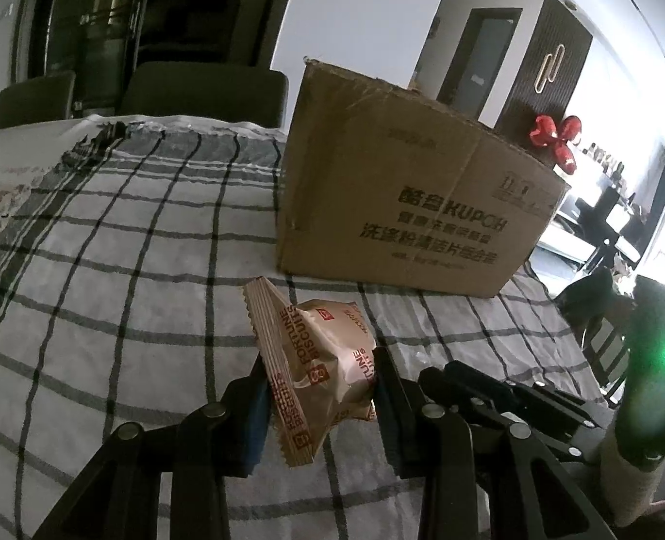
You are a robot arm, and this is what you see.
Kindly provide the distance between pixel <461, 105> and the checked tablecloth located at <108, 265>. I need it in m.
3.265m
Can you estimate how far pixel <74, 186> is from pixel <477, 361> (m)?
0.455m
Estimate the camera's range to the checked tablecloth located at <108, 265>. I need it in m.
0.183m
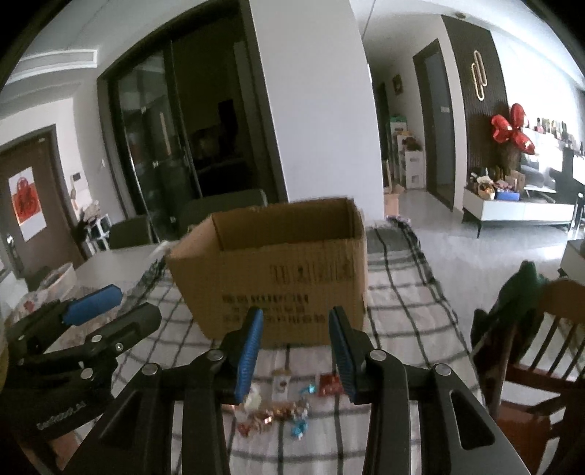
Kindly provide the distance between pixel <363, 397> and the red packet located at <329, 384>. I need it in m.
0.176m
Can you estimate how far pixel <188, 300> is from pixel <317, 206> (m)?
0.227m
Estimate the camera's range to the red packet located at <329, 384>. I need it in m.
0.212m
